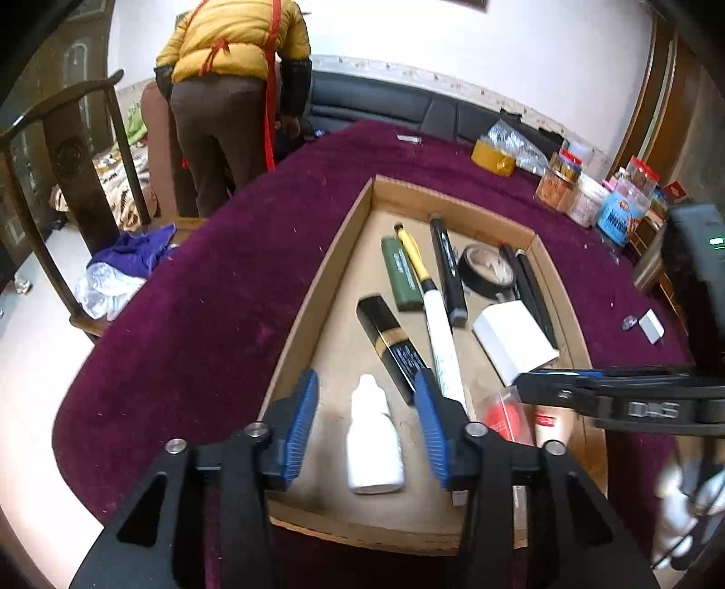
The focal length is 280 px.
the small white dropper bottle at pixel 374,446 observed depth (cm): 12
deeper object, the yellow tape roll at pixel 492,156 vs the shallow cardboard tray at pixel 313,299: yellow tape roll
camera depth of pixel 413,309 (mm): 204
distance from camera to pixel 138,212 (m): 0.59
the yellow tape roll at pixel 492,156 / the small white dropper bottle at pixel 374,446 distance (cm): 63
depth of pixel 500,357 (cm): 17
